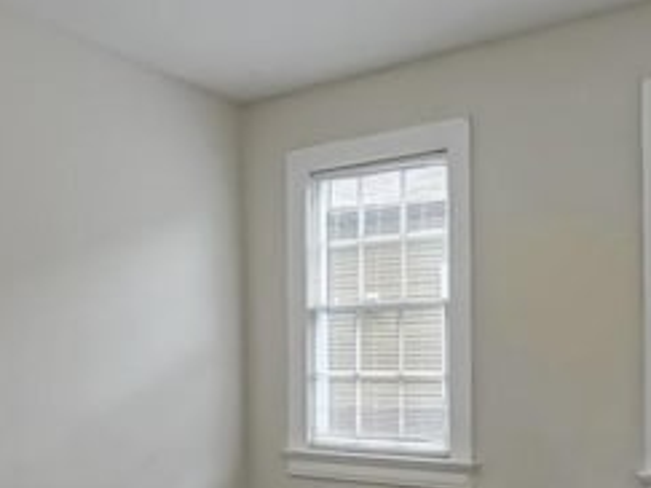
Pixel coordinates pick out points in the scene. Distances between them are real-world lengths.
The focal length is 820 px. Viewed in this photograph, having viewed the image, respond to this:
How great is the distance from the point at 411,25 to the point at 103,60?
141 cm

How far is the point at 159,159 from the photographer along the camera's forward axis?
13.7 ft

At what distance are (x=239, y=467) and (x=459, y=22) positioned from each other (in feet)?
8.31

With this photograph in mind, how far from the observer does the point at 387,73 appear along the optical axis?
4273mm

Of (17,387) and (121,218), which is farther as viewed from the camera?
(121,218)

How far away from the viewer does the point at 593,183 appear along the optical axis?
11.9 feet

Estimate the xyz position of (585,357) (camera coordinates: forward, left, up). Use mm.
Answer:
(3548, -1125, -503)

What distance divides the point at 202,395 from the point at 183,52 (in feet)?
5.60

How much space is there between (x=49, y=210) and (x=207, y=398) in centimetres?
133

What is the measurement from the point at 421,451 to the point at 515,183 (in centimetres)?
134

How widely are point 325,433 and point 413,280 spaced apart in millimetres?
954

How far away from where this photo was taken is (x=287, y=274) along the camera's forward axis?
448cm

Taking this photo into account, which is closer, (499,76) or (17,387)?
(17,387)

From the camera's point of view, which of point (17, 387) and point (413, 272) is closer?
point (17, 387)

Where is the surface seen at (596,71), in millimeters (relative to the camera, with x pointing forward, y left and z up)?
(3661, -1151, 716)

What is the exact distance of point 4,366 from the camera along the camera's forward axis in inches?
129

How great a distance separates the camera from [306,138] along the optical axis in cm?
450

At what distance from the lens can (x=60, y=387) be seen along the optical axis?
3.50 m

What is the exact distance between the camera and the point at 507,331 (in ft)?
12.4

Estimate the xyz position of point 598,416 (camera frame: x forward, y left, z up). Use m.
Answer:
(3.48, -1.17, -0.75)

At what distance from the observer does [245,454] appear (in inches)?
177
